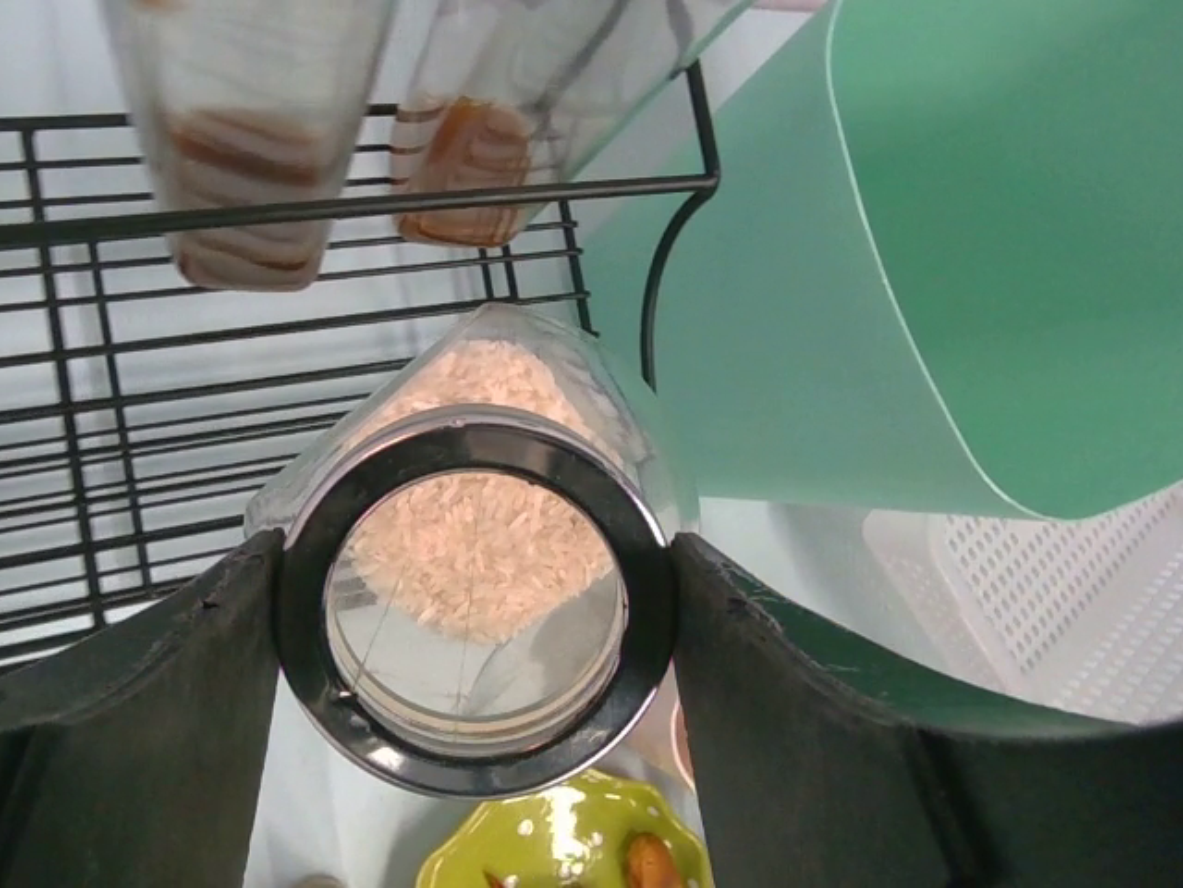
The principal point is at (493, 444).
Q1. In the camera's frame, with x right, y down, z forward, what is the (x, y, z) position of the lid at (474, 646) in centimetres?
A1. [-0.3, 3.6, 14.2]

